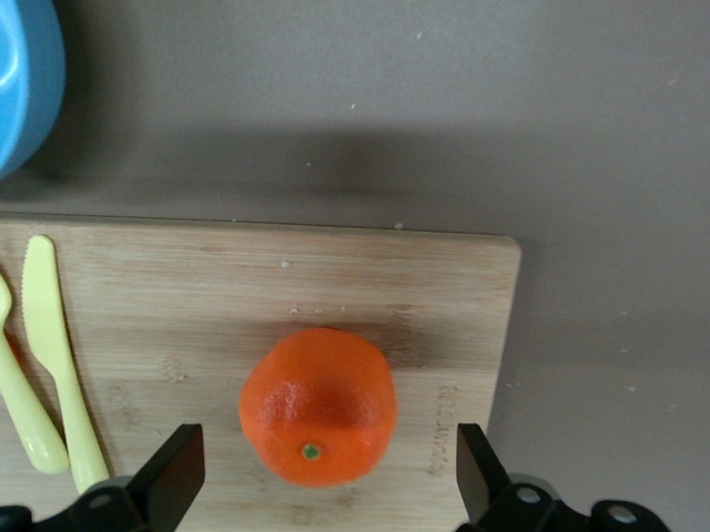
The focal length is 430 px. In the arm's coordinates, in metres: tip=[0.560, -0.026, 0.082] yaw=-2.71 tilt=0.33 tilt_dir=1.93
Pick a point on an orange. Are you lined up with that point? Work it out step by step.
Orange: at (316, 399)
Where the gripper would land: (334, 408)
Offset right in the picture ≈ -0.007 m
Offset up in the picture ≈ 0.002 m
Picture right, in the arm's axes = (cos(yaw), sin(yaw)) = (cos(-2.71), sin(-2.71)) = (-0.908, -0.418)
Picture up, in the arm's axes = (-sin(yaw), cos(yaw)) = (0.418, -0.908)
Move = offset right · picture right + offset up · picture up = -0.007 · (-0.908, -0.418) + 0.002 · (0.418, -0.908) = (0.007, 0.001) m
New position = tip + move = (0.560, -0.026) + (0.007, 0.001) = (0.567, -0.025) m
Length of the move = √(0.007² + 0.001²) = 0.007 m
Lined up (within 0.02 m)? 0.007 < 0.02, so yes
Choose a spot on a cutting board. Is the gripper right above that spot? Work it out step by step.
Cutting board: at (175, 305)
Where the gripper would land: (334, 408)
Offset right in the picture ≈ -0.085 m
Offset up in the picture ≈ 0.018 m
Picture right, in the arm's axes = (cos(yaw), sin(yaw)) = (cos(-2.71), sin(-2.71)) = (-0.908, -0.418)
Picture up, in the arm's axes = (-sin(yaw), cos(yaw)) = (0.418, -0.908)
Move = offset right · picture right + offset up · picture up = -0.085 · (-0.908, -0.418) + 0.018 · (0.418, -0.908) = (0.085, 0.019) m
New position = tip + move = (0.560, -0.026) + (0.085, 0.019) = (0.645, -0.007) m
Length of the move = √(0.085² + 0.019²) = 0.087 m
Lined up (within 0.02 m)? 0.087 ≥ 0.02, so no
